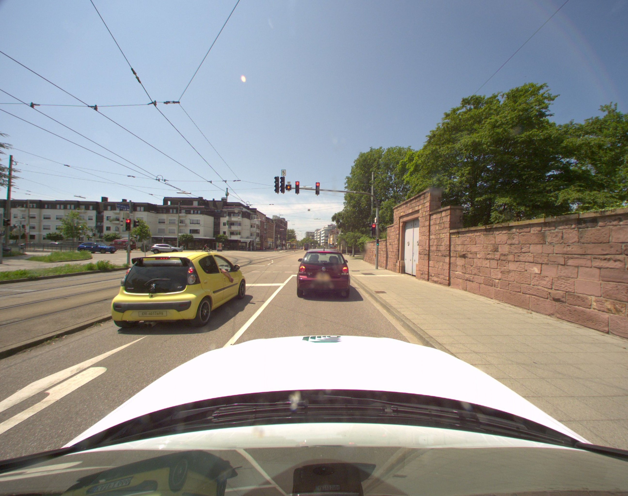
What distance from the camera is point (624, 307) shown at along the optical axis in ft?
11.7

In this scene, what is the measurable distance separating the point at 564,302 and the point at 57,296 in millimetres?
12448

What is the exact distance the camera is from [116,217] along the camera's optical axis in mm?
63536

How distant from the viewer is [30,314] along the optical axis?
4.96 metres

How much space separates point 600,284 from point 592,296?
0.75ft

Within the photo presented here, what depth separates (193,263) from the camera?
4.66m

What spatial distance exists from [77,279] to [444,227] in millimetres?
15061

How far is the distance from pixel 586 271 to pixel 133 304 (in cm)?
796

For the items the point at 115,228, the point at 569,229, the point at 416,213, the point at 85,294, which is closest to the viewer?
the point at 569,229

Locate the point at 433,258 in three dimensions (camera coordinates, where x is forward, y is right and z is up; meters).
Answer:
(9.44, 4.63, -0.47)

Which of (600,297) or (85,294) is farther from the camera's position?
(85,294)

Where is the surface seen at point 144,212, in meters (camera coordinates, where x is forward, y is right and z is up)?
(63.42, -46.91, 9.01)

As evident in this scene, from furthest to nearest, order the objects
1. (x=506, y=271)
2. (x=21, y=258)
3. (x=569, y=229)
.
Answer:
(x=21, y=258)
(x=506, y=271)
(x=569, y=229)

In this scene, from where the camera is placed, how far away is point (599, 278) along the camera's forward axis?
12.7ft

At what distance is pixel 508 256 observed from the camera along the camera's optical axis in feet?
18.9

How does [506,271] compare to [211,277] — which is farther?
[506,271]

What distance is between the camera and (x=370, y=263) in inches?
849

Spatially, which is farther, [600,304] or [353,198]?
[353,198]

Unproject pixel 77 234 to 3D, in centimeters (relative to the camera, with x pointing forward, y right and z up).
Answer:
(5634, -5778, 286)

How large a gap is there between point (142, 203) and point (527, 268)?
79407mm

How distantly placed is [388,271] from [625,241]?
36.7 feet

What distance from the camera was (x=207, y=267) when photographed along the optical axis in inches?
202

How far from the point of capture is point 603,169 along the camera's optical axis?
1386 centimetres
